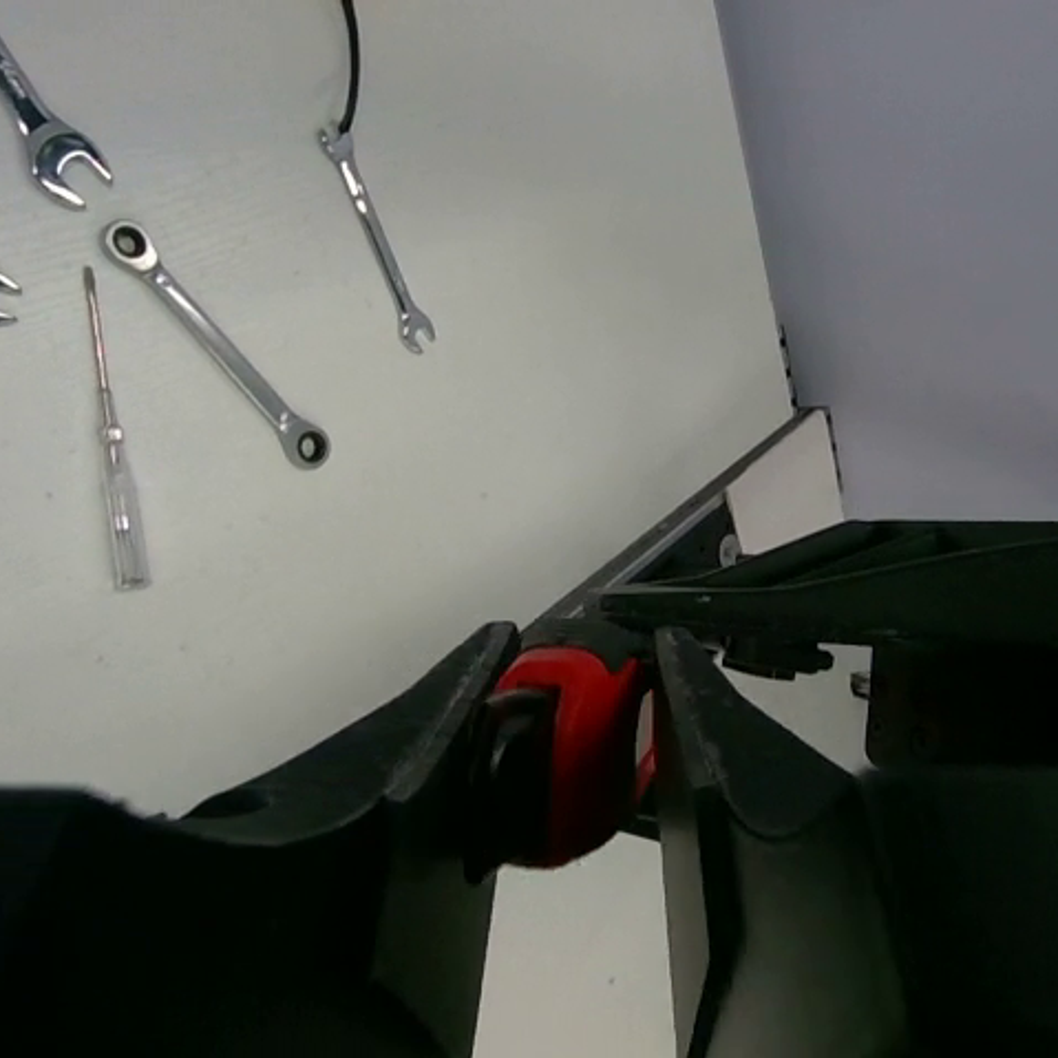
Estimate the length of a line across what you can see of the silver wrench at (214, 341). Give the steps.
Physical size ≈ 13.7 cm
Edge pixels: (110, 225), (321, 462)
Size in pixels = √((321 − 110)² + (462 − 225)²) = 317 px
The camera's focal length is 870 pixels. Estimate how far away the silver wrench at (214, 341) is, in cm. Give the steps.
Depth = focal length × physical size ÷ size in pixels = 870 × 13.7 ÷ 317 = 37.6 cm
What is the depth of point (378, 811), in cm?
6.9
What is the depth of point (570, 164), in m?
0.561
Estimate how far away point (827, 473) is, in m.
0.854
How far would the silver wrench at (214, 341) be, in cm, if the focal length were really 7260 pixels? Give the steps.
Depth = focal length × physical size ÷ size in pixels = 7260 × 13.7 ÷ 317 = 313.8 cm
